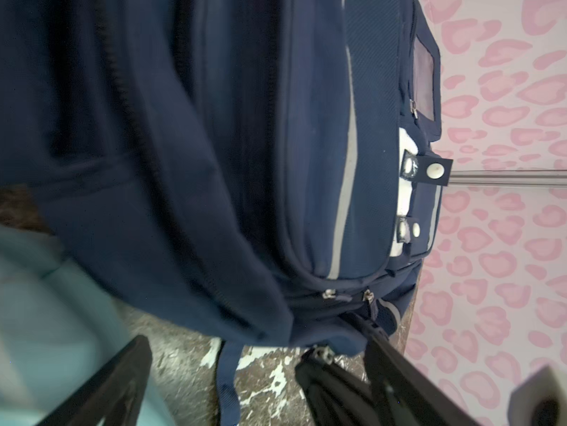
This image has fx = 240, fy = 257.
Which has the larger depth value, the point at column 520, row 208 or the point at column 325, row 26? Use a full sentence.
Of the point at column 520, row 208 and the point at column 325, row 26, the one with the larger depth is the point at column 520, row 208.
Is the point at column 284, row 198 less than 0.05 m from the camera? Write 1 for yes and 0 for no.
0
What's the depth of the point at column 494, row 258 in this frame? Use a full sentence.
The camera's distance to the point at column 494, row 258 comes out to 0.73 m.
